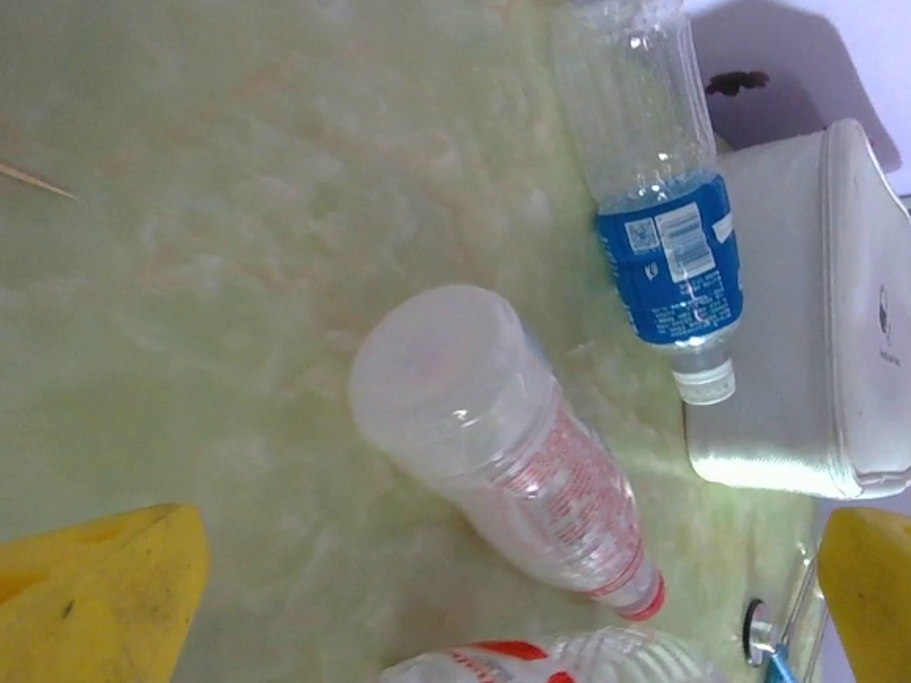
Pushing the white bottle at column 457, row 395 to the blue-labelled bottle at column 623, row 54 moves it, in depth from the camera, farther
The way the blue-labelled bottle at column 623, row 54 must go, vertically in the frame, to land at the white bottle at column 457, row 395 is down.
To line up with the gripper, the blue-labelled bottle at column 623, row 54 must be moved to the left in this image.
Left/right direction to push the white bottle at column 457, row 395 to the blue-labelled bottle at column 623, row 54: right.
